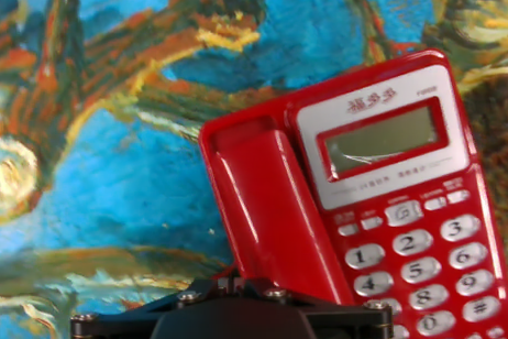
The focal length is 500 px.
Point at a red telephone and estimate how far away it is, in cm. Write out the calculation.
Pixel: (344, 168)
Edges: (239, 269), (487, 193)
Size in the image = sqrt((487 - 239)^2 + (269 - 193)^2) = 259 px
True size: about 16.2 cm
Depth = focal length * true size / size in the image = 500 * 16.2 / 259 = 31.3 cm
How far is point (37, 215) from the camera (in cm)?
37.9
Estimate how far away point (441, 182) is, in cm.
30.8
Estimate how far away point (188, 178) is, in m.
0.370
